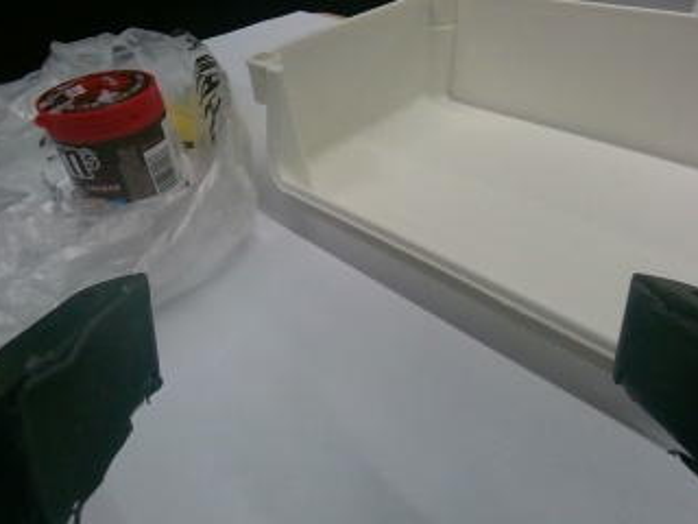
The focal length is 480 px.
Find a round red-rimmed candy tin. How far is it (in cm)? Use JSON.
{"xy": [105, 125], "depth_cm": 24.4}
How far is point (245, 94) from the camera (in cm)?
43.3
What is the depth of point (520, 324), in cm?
19.3
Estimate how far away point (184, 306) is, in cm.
23.3
